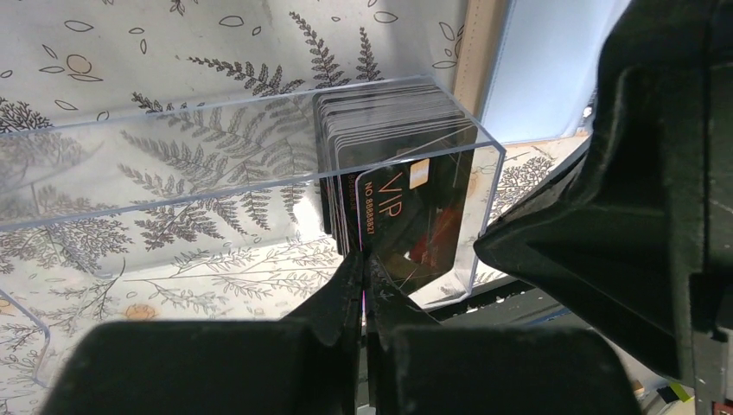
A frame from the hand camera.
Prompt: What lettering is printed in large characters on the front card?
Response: The letters VIP

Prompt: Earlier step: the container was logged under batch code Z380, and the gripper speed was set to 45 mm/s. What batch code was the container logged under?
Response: The container was logged under batch code Z380.

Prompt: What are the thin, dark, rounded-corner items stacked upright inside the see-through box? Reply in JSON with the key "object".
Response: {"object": "cards"}

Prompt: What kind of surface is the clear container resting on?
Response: It is resting on a light-coloured surface printed with plants.

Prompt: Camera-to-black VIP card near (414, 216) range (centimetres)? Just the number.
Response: 14.7

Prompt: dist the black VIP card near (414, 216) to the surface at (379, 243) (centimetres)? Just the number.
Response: 1.7

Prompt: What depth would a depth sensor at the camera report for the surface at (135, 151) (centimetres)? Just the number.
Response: 16.3

